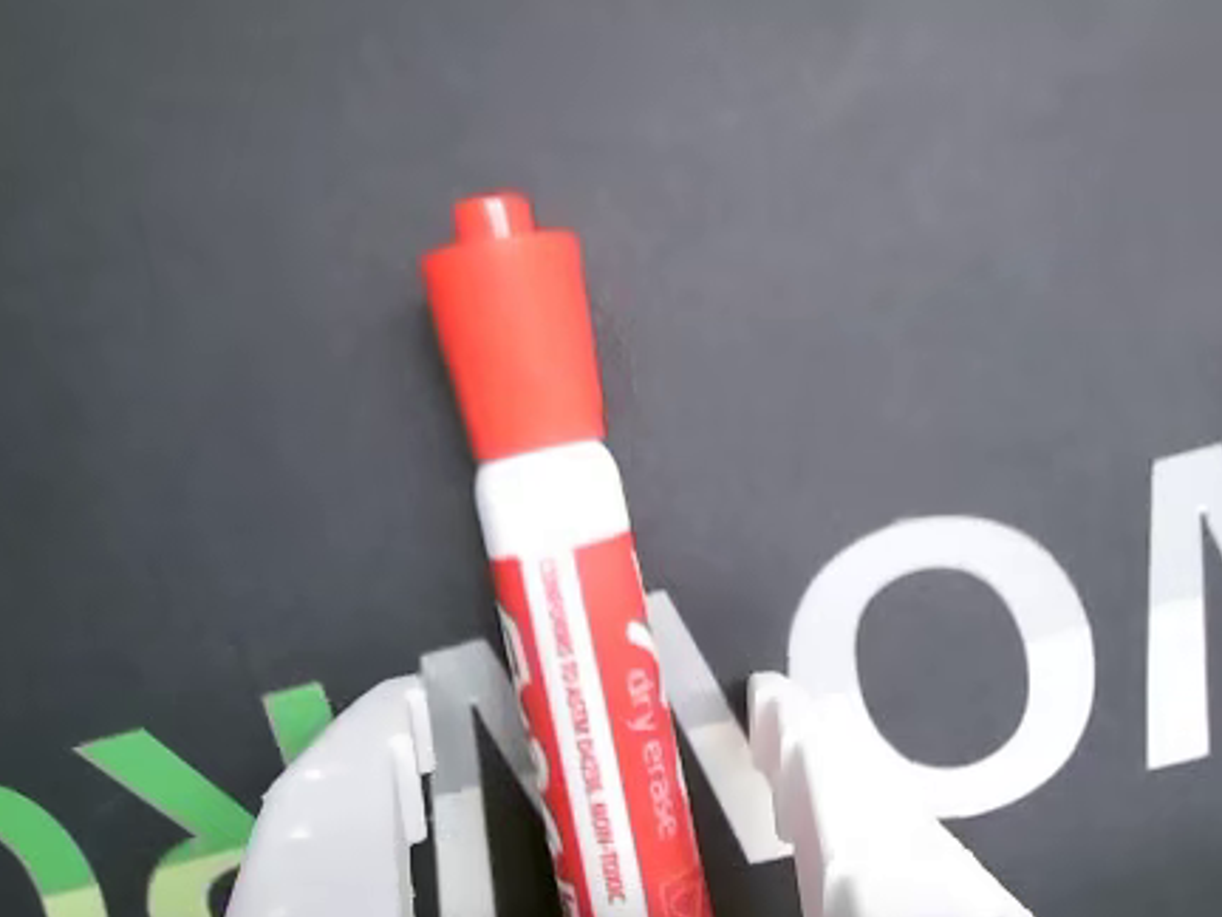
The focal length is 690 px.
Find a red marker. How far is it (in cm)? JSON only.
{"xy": [507, 292], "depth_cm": 7.9}
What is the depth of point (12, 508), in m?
0.10
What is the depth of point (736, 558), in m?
0.10
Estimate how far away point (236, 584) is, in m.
0.10
